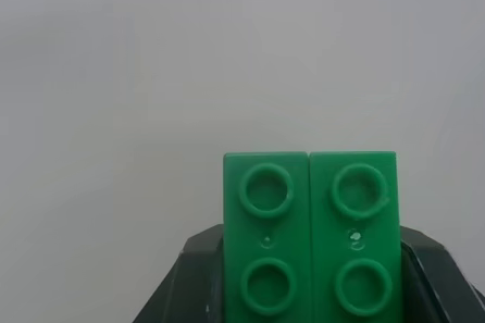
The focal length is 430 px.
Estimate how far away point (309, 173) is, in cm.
8.0
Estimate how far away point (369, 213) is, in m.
0.077
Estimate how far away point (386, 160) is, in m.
0.080
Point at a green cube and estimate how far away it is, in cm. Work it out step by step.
Location: (268, 273)
Edge pixels: (224, 242), (310, 240)
Span in the image = sqrt((310 - 224)**2 + (242 - 240)**2) = 86 px
Physical span ~ 1.6 cm
Distance = focal length * physical span / span in the image = 430 * 1.6 / 86 = 8.0 cm
